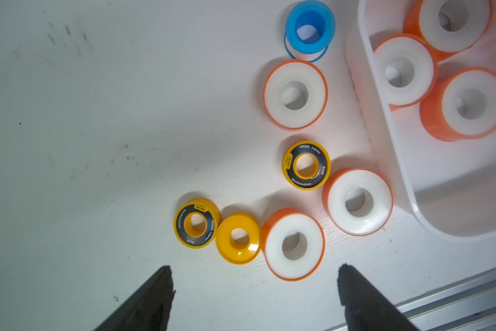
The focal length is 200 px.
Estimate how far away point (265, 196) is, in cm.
24.8
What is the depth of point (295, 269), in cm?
21.7
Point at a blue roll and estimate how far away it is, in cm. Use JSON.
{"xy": [310, 13], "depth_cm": 21.8}
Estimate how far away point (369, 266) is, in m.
0.24
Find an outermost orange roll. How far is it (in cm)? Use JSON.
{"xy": [466, 105], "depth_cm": 21.4}
